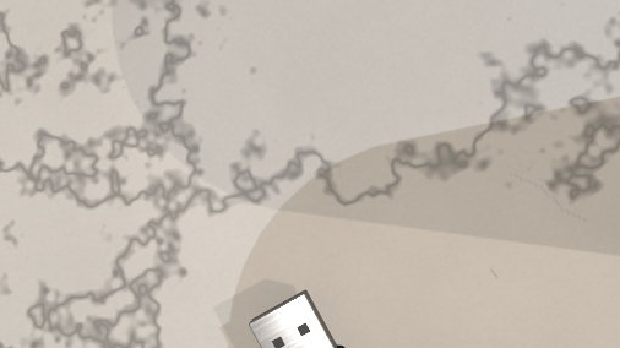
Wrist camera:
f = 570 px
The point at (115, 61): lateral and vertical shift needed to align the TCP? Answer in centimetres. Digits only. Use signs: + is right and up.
-4.7, 6.6
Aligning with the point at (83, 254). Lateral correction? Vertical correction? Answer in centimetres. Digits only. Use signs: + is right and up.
-5.3, 2.7
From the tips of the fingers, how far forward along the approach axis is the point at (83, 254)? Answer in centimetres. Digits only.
2.6
